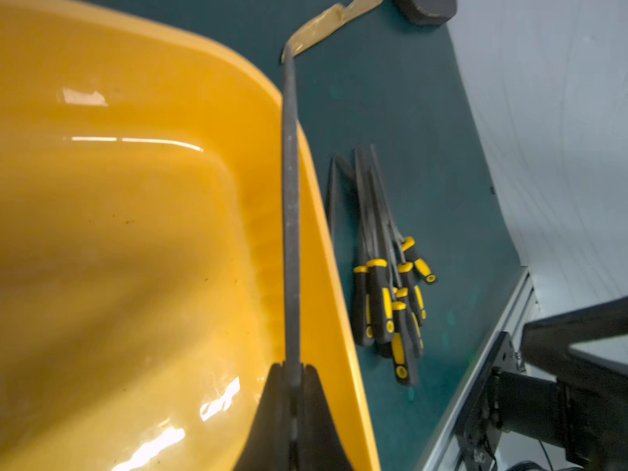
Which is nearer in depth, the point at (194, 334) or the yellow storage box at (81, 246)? yellow storage box at (81, 246)
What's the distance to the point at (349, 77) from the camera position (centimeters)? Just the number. 27.9
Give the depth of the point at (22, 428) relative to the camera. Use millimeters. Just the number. 97
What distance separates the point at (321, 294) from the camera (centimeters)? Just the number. 12.8
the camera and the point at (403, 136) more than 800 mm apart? No
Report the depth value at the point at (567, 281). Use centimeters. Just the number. 54.1
